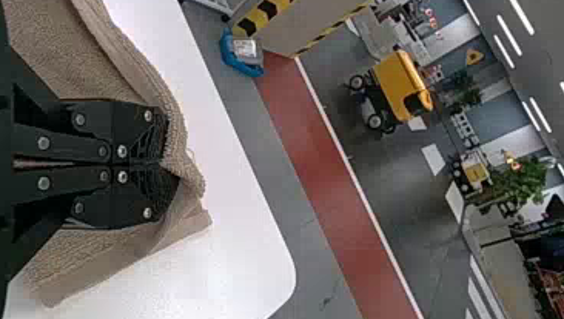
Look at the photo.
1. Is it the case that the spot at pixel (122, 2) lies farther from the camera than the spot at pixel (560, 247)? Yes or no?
no
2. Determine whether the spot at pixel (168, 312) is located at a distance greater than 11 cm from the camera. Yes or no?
yes
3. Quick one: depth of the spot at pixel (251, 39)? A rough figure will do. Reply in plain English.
Maybe 215 cm.
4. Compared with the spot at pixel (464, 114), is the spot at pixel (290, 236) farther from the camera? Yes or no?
no
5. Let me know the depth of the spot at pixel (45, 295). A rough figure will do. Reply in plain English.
21 cm or so.
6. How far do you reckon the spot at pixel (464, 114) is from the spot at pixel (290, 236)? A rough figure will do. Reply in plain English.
Roughly 1408 cm.
